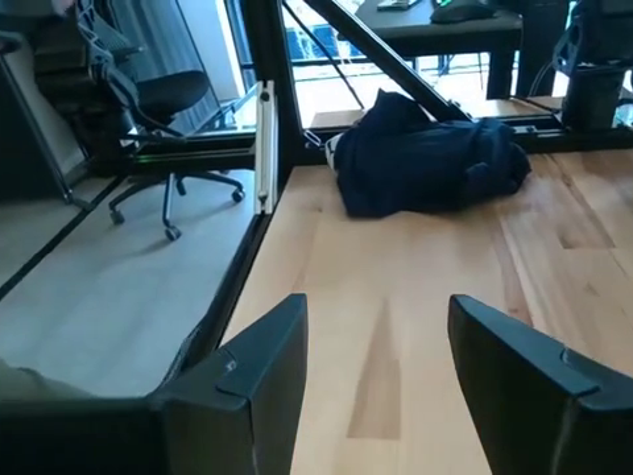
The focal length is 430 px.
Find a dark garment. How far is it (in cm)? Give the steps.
Location: (422, 165)
Opposite edges: (333, 158), (512, 142)
Span in pixels = √((512 − 333)² + (158 − 142)²) = 180 px
True span ≈ 18.3 cm
Distance = focal length × true span ÷ span in pixels = 430 × 18.3 ÷ 180 = 43.7 cm
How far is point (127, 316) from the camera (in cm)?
160.9
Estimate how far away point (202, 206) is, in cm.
223.3
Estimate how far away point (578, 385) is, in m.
0.062
